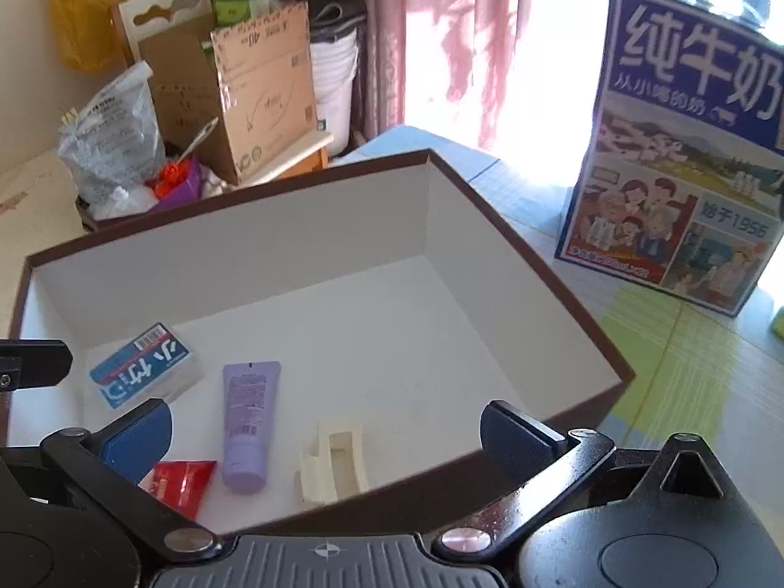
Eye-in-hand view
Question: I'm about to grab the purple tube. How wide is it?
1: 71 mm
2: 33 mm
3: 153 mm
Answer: 2: 33 mm

